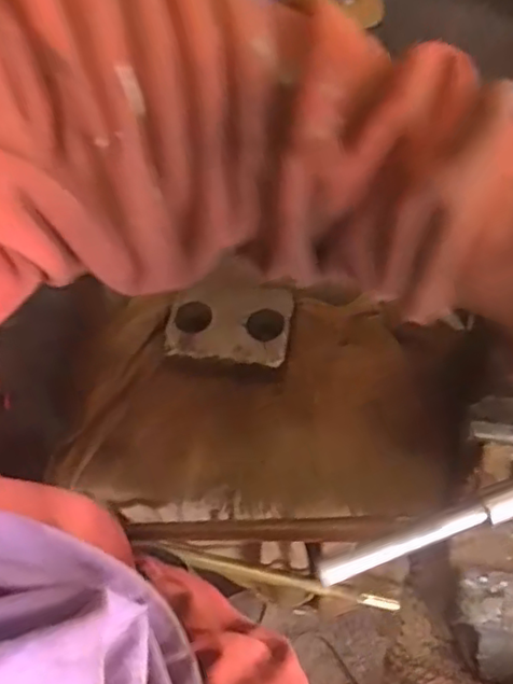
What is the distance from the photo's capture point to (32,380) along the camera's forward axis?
0.520 m

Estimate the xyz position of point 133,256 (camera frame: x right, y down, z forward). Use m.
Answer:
(-0.047, -0.031, 0.278)

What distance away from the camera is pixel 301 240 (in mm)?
249

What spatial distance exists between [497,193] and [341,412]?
1.007 feet

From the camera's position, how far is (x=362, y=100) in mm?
219

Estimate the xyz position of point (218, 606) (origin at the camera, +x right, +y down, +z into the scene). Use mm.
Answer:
(-29, 219, 522)

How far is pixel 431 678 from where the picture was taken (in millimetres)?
286

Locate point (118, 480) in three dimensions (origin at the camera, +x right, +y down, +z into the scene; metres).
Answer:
(-0.105, 0.113, 0.522)

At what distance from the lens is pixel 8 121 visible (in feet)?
0.715

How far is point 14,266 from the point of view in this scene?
0.285m

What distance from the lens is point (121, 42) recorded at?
0.225 meters

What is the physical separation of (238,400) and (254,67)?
0.342 m

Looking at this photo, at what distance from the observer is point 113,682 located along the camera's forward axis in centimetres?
24.2

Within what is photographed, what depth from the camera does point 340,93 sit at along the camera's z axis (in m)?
0.220
